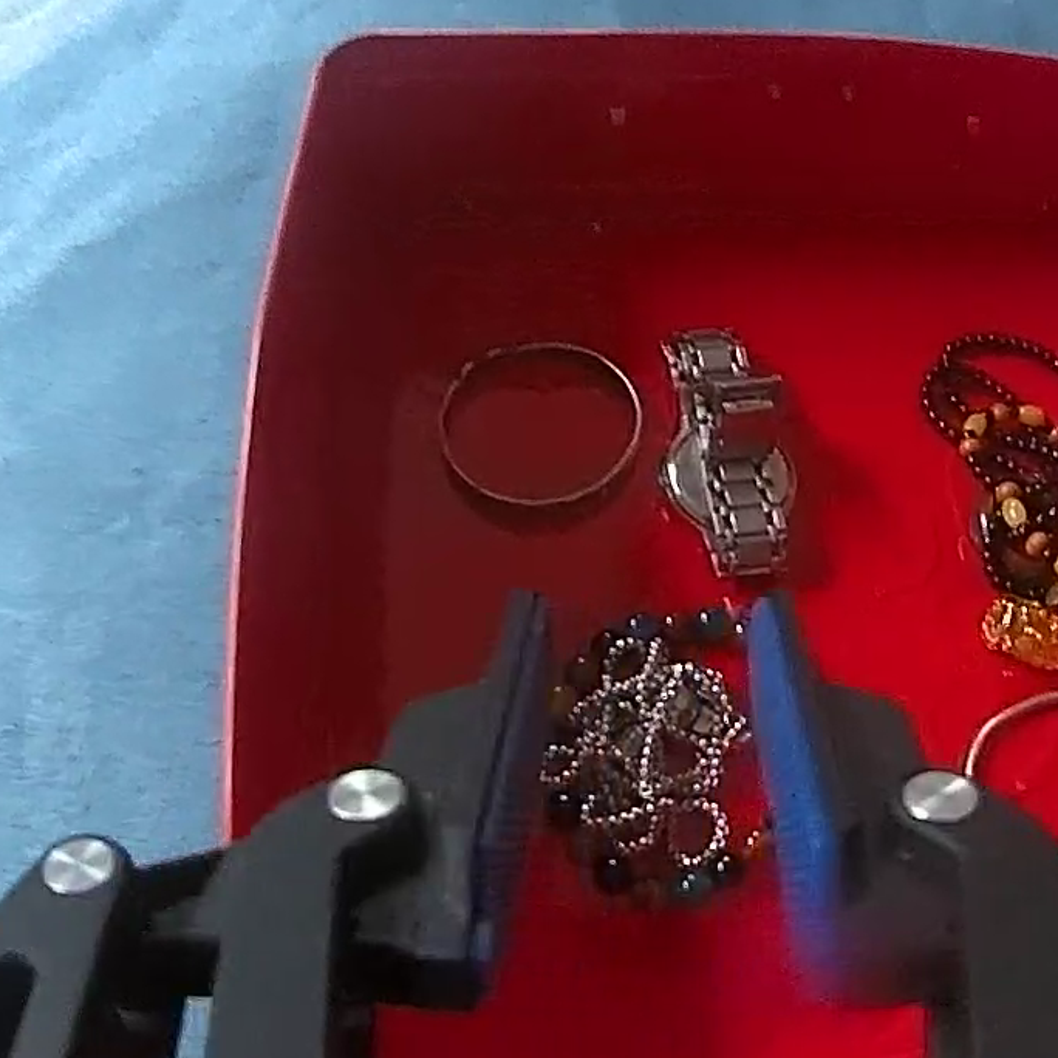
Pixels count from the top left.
A crop window is centered on the gold pendant. To re-center it on the steel watch, which way should it slide, left or right?
=> left
When shrinking the frame from the left edge only, which survives the crop longest, the gold pendant or the steel watch?
=> the gold pendant
